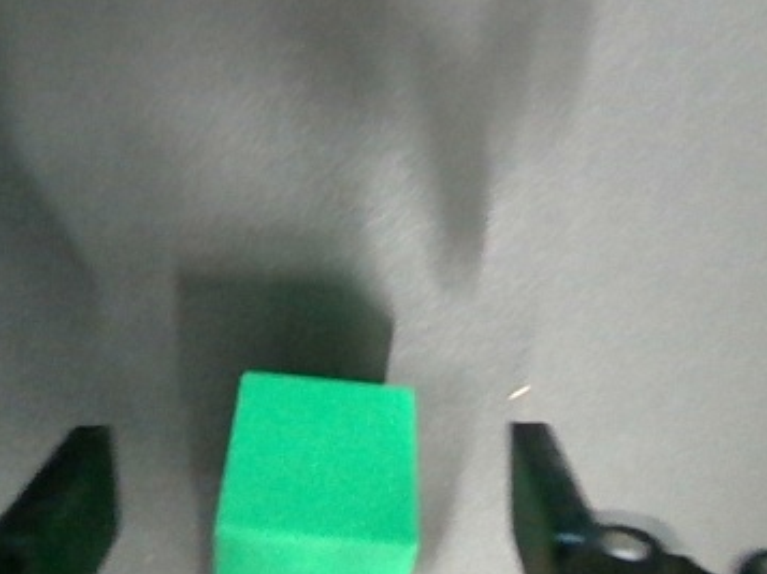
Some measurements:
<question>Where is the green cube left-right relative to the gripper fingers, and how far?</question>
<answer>right 0.3 centimeters</answer>
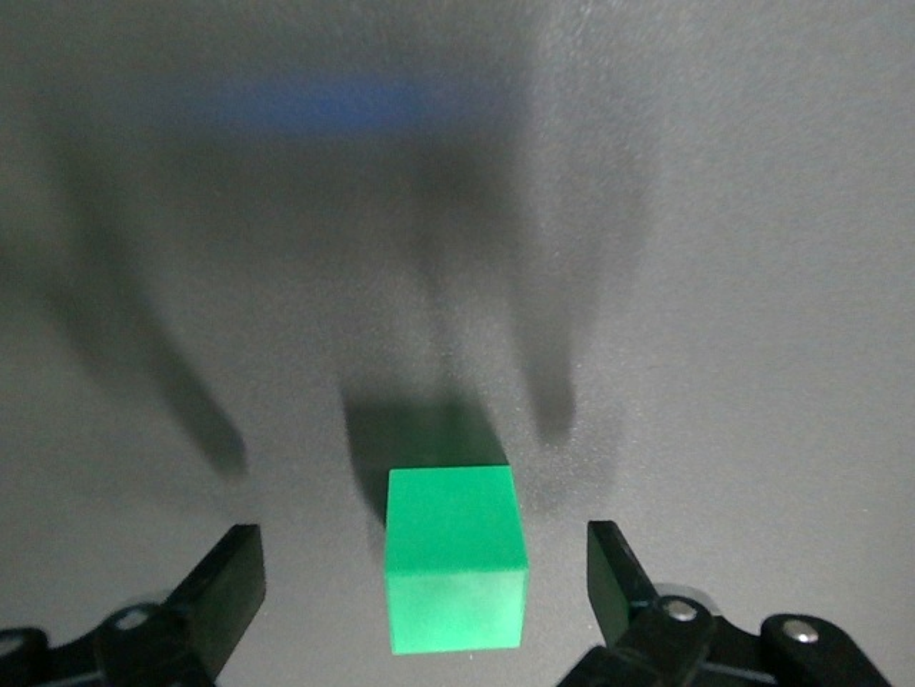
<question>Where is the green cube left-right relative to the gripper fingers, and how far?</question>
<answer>right 0.9 centimeters</answer>
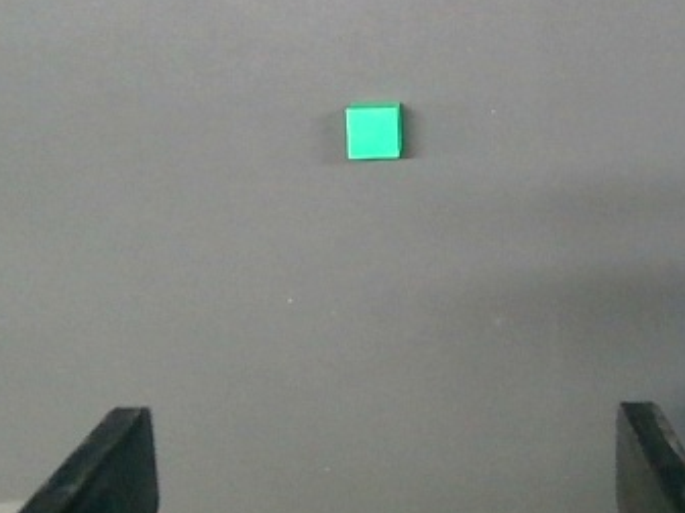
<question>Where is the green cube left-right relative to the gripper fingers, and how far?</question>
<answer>left 3.8 centimeters</answer>
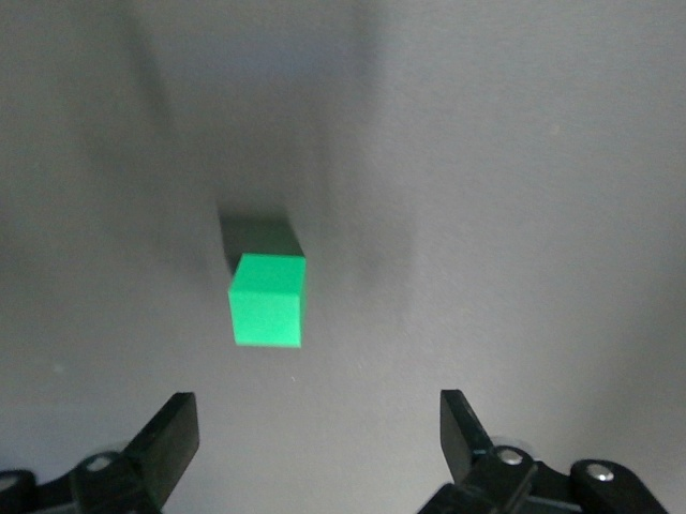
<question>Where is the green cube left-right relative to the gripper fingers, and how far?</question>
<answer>left 2.7 centimeters</answer>
